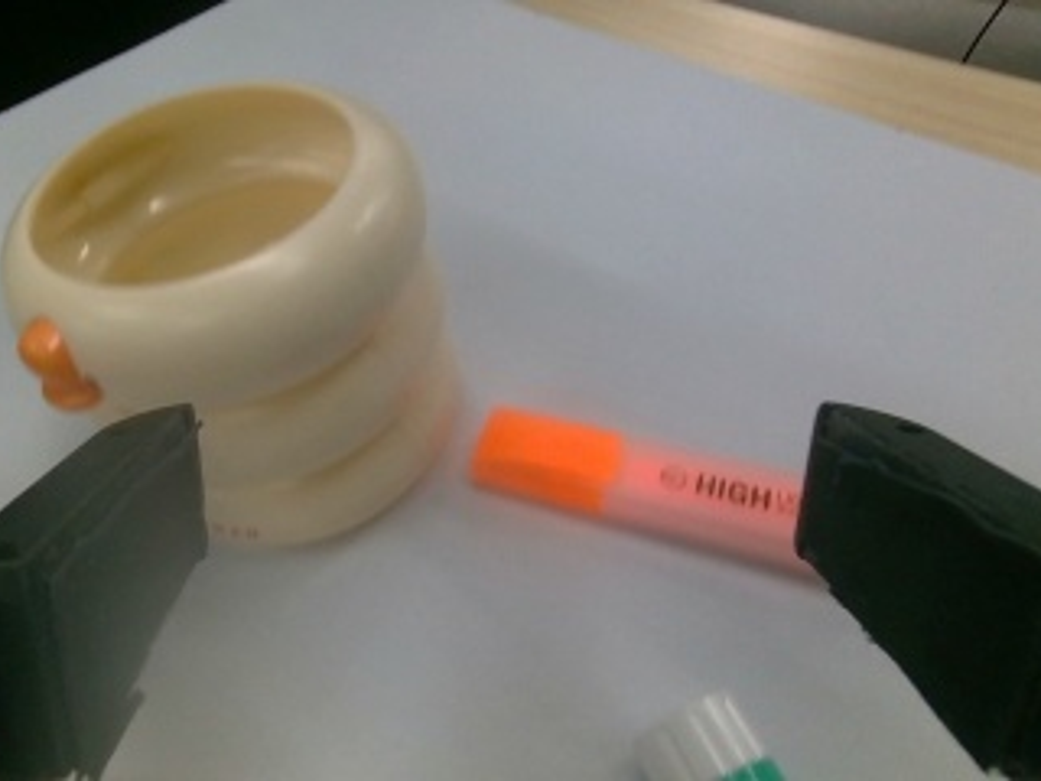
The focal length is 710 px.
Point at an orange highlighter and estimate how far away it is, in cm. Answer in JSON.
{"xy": [720, 502], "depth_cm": 18.6}
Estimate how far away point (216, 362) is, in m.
0.141
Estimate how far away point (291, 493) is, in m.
0.185
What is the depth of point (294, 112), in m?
0.190
